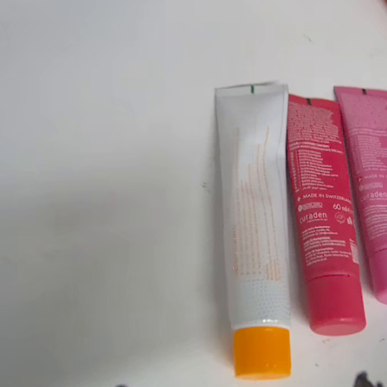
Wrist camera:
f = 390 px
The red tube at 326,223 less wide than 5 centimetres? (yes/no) yes
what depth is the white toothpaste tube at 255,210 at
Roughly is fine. Maybe 21 centimetres.
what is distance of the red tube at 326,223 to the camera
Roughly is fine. About 22 centimetres.
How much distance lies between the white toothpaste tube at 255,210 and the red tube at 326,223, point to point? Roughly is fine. Around 4 centimetres.
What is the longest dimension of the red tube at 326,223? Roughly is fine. Around 15 centimetres, longest side.
